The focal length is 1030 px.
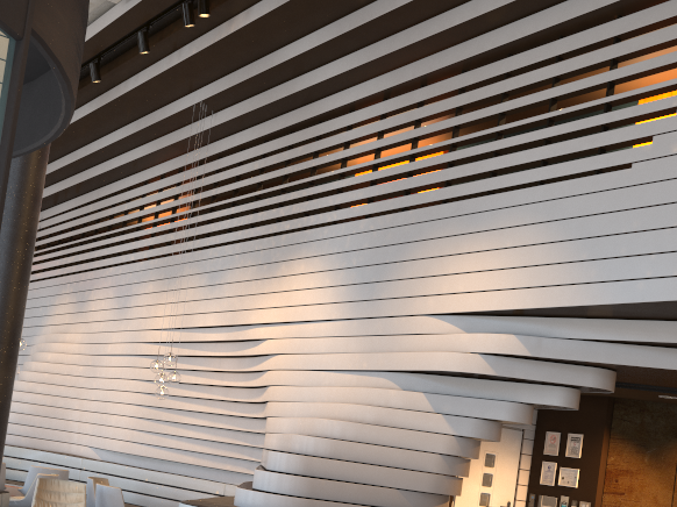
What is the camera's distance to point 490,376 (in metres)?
9.07

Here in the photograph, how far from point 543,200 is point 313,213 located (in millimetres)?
3602

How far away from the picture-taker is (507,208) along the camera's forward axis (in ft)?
29.8

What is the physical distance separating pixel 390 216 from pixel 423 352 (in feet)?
5.42

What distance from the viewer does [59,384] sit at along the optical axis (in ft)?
53.1

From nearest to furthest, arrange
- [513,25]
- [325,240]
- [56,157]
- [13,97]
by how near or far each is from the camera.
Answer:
[13,97] → [513,25] → [325,240] → [56,157]

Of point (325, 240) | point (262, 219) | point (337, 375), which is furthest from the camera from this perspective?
point (262, 219)

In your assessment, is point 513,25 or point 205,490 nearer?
point 513,25

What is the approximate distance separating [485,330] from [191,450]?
19.2 ft

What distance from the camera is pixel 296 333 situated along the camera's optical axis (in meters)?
11.4

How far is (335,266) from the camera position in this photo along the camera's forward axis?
10991mm

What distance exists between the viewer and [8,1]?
8.31 ft

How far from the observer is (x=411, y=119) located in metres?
10.6

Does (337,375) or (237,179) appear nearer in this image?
(337,375)

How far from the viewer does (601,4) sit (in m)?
8.59

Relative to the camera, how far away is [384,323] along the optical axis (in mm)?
10108

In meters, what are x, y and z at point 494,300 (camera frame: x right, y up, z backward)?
(1.32, -0.41, -8.94)

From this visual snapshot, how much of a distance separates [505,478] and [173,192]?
20.8 feet

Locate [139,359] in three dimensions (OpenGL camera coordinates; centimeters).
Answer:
(-287, -152, -1458)

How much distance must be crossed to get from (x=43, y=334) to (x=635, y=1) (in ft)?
41.3

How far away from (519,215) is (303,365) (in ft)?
10.5

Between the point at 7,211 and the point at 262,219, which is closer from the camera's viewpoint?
the point at 7,211

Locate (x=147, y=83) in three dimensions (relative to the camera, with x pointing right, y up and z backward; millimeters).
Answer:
(-2409, 2127, -13120)
